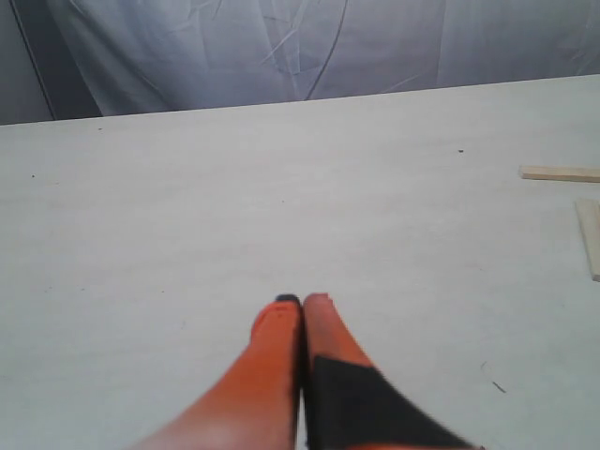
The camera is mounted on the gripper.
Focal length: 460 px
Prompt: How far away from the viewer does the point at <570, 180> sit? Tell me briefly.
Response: Roughly 48.3 centimetres from the viewpoint.

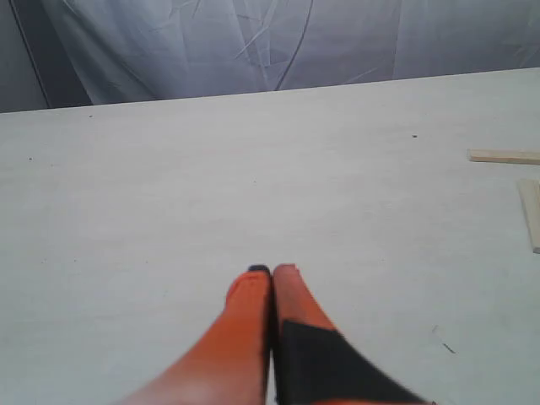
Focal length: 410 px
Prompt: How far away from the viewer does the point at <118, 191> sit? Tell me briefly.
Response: Roughly 45.4 centimetres from the viewpoint.

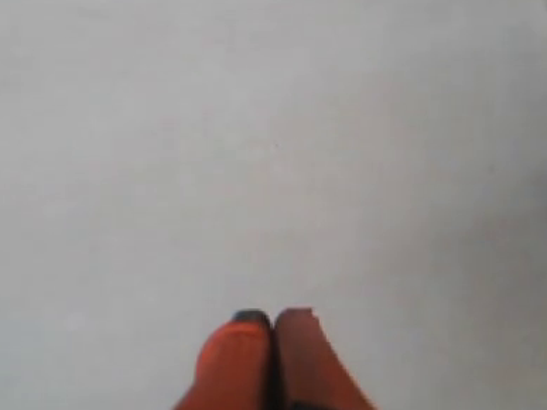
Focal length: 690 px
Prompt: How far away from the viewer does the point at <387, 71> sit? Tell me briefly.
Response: Roughly 31.5 centimetres from the viewpoint.

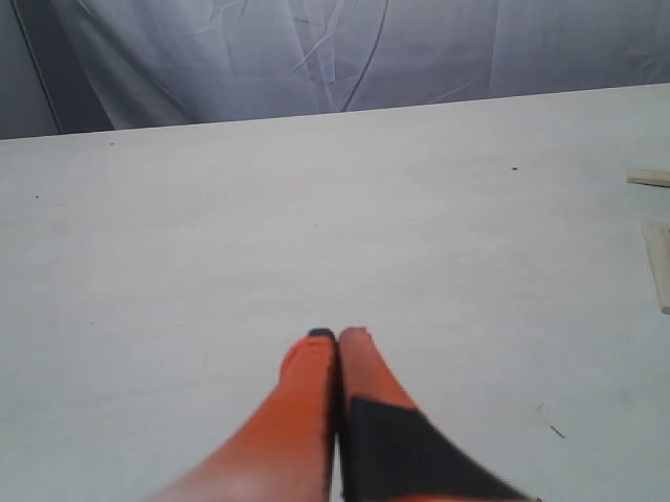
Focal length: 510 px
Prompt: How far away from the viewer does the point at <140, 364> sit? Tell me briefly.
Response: Roughly 33.6 centimetres from the viewpoint.

